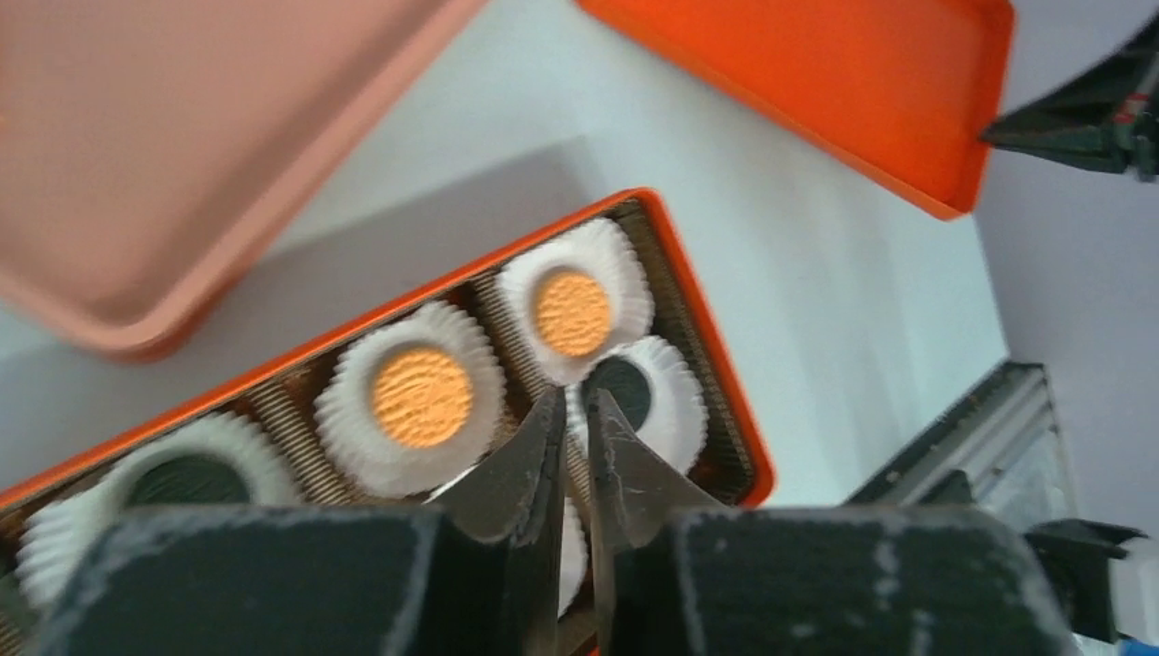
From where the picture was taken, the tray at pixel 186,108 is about 25 cm away.
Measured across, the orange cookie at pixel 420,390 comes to 5 cm.
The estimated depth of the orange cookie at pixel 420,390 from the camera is 29 cm.
